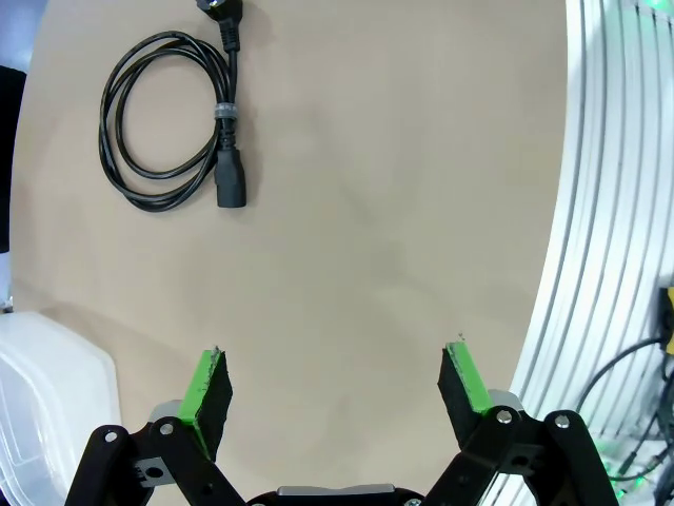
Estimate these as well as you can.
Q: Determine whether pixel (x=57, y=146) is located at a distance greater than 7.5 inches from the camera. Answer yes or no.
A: Yes.
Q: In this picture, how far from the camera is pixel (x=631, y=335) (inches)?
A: 14.8
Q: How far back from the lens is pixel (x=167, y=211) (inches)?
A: 12.3
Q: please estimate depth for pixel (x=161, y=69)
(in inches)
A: 11.6
